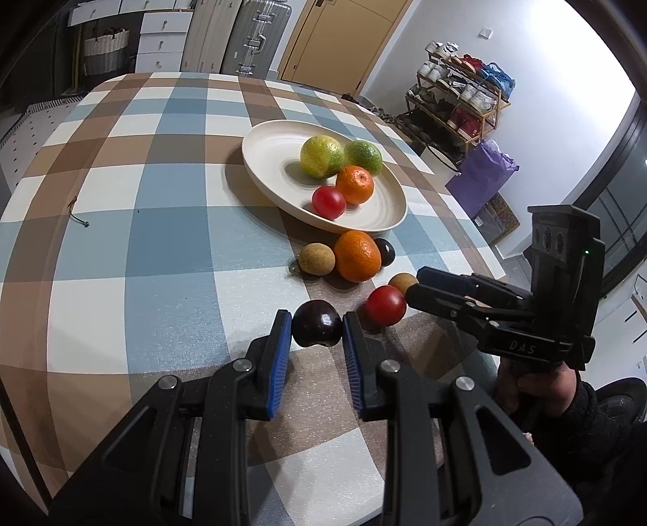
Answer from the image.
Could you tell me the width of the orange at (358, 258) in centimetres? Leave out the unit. 3.6
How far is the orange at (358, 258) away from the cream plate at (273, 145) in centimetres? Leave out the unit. 19.8
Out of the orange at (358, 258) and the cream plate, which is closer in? orange
